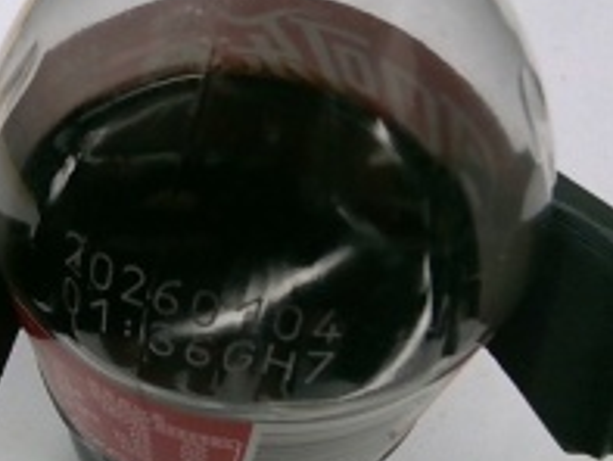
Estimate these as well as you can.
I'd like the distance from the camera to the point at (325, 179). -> 68 millimetres
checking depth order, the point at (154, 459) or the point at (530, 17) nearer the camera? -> the point at (154, 459)
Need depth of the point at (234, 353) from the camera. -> 70 millimetres
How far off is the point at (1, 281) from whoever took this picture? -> 88 millimetres
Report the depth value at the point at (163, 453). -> 80 millimetres
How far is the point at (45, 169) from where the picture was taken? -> 70 millimetres
